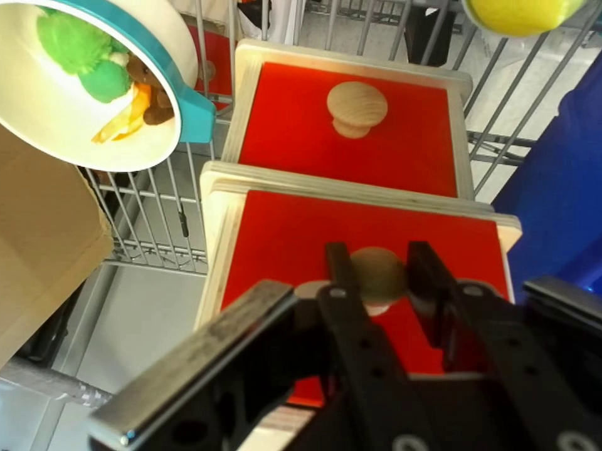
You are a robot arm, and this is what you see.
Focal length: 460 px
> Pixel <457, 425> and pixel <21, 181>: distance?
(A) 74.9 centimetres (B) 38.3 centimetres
(B) 38.3 centimetres
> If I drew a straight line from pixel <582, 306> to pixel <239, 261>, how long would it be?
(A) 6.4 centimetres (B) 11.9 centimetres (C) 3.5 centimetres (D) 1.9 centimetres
(B) 11.9 centimetres
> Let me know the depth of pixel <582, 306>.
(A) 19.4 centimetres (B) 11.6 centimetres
(B) 11.6 centimetres
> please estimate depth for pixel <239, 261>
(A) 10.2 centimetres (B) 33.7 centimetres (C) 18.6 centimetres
(C) 18.6 centimetres
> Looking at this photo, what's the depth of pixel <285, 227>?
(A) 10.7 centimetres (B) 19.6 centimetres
(B) 19.6 centimetres
